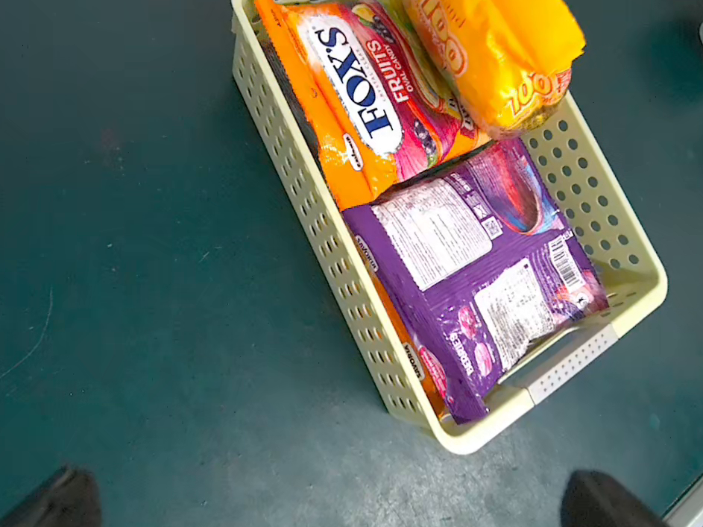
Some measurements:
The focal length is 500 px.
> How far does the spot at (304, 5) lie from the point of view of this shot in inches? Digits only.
11.6
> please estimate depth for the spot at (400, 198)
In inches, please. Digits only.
12.3
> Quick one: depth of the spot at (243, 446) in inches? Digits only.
12.8
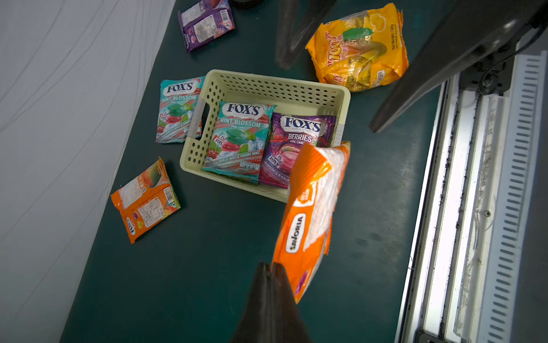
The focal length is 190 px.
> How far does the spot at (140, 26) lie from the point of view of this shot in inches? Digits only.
19.4
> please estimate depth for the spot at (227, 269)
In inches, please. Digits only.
15.1
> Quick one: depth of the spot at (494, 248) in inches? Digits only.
10.7
